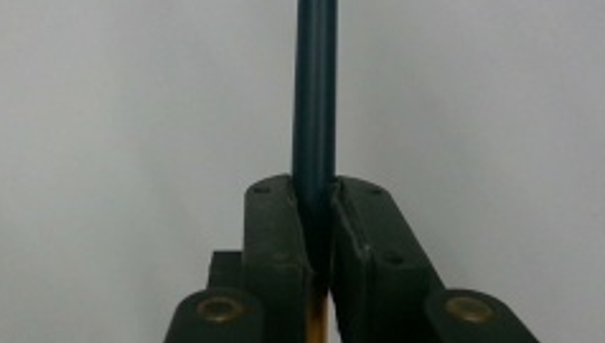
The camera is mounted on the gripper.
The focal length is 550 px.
1. What depth does the camera see the surface at (451, 174) at? Give it in mm.
177 mm
2. Judging from the image, how far is the surface at (575, 278) from the surface at (217, 92)? Give it in mm.
126 mm
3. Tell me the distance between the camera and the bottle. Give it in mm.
I don't see the bottle anywhere in the frame.
4. At what distance from the camera does the stick appear? Give it in mm.
89 mm
